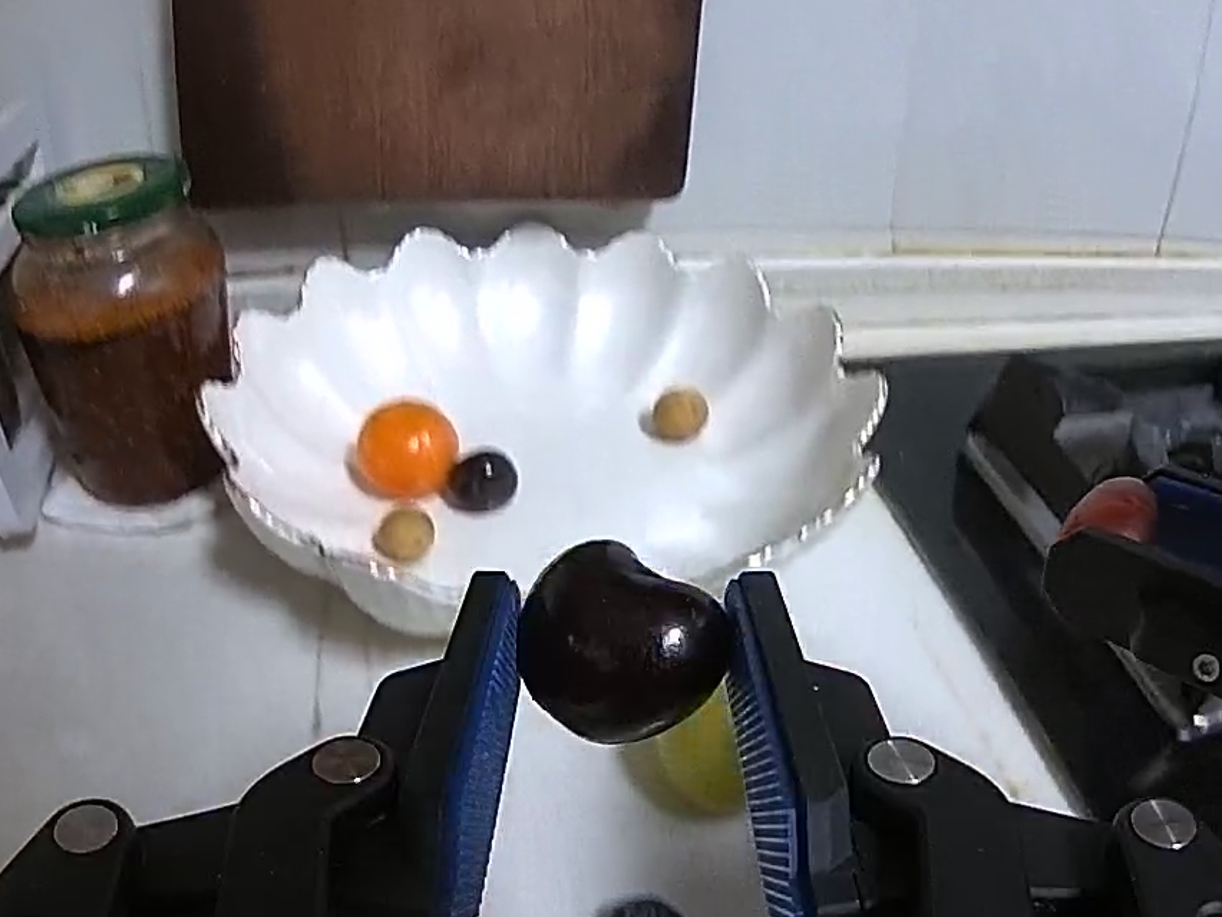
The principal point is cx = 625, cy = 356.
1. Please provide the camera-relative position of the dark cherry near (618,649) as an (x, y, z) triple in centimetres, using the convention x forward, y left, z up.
[11.0, 0.0, -3.6]
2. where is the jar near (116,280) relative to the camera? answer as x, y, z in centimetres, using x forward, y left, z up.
[31.4, 20.3, 3.6]
